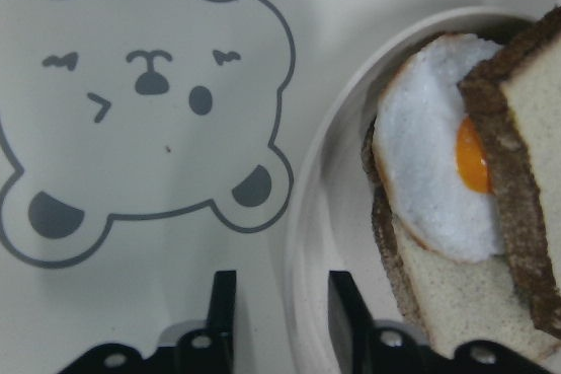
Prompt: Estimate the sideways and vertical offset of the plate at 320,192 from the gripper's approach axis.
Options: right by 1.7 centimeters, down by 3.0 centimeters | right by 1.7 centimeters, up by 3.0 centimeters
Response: right by 1.7 centimeters, up by 3.0 centimeters

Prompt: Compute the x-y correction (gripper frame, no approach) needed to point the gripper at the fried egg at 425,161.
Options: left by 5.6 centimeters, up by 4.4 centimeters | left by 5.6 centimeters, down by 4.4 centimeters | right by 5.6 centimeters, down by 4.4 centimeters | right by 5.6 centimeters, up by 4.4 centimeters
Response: right by 5.6 centimeters, up by 4.4 centimeters

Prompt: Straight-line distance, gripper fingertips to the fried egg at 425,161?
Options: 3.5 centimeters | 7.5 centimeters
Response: 7.5 centimeters

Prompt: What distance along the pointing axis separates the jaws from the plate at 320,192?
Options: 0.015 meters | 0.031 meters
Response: 0.031 meters

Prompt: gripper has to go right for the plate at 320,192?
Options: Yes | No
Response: Yes

